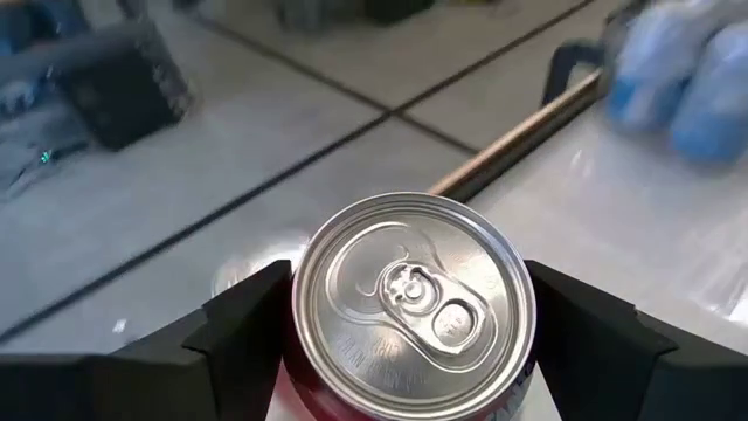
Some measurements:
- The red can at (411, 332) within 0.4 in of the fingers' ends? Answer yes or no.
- No
